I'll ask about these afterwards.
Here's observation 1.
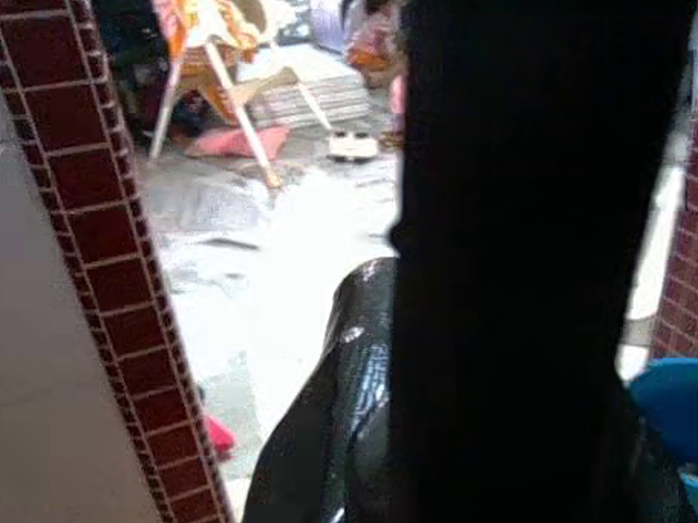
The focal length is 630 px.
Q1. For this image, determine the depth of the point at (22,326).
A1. The point at (22,326) sits 58cm from the camera.

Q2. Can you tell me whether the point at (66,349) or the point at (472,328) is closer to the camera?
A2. Looking at the point at (66,349) and the point at (472,328), the camera sits closer to the point at (472,328).

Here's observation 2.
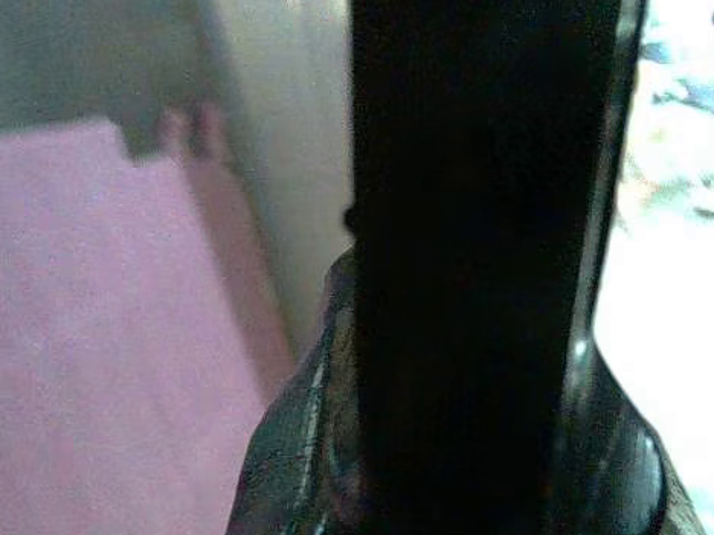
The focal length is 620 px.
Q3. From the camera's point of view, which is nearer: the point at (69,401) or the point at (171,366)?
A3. Of the point at (171,366) and the point at (69,401), the one nearer the lens is the point at (69,401).

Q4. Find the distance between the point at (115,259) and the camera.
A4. The point at (115,259) lies at roughly 49cm from the camera.

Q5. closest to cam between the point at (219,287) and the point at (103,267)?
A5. Between the point at (219,287) and the point at (103,267), the one closer to the camera is the point at (103,267).

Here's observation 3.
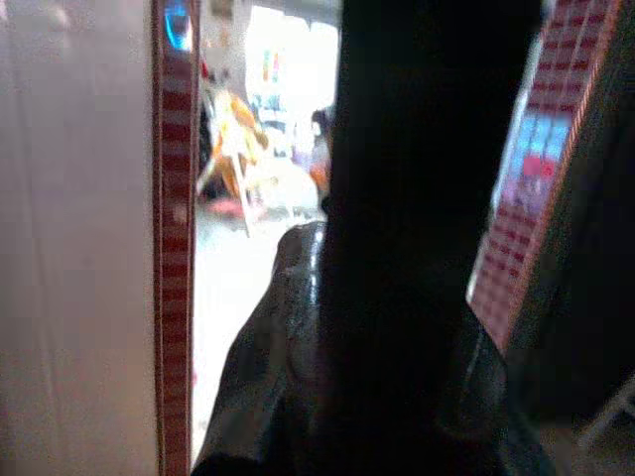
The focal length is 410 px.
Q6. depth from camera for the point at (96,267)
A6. From the viewpoint of this photo, the point at (96,267) is 72cm away.

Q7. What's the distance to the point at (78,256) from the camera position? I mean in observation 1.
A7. The point at (78,256) sits 56cm from the camera.

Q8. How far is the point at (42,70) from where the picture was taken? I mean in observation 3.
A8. The estimated depth of the point at (42,70) from the camera is 58cm.

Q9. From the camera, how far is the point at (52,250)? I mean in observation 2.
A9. The point at (52,250) appears at a camera distance of 43cm.

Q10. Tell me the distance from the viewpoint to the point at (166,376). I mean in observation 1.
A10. The camera sees the point at (166,376) at a depth of 65cm.

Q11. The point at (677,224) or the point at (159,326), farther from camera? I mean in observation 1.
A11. For the point at (677,224) versus the point at (159,326), the deeper object is the point at (677,224).

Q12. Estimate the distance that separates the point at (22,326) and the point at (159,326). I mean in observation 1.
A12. Straight-line distance, the point at (22,326) to the point at (159,326): 12cm.

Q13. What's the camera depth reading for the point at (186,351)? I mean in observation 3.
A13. The point at (186,351) appears at a camera distance of 83cm.

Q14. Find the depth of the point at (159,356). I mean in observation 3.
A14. The camera is separated from the point at (159,356) by 82cm.

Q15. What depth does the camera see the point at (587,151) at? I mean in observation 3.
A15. Measured from the camera, the point at (587,151) is 100cm away.

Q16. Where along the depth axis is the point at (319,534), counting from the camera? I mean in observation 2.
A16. In camera coordinates, the point at (319,534) has a depth of 6cm.

